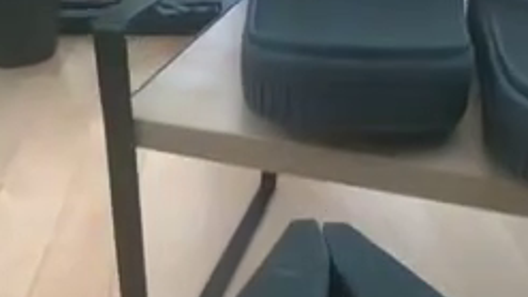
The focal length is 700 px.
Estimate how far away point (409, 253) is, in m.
0.413
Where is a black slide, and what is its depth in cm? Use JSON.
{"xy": [355, 63], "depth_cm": 20.8}
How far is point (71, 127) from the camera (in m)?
0.547
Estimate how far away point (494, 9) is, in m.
0.254
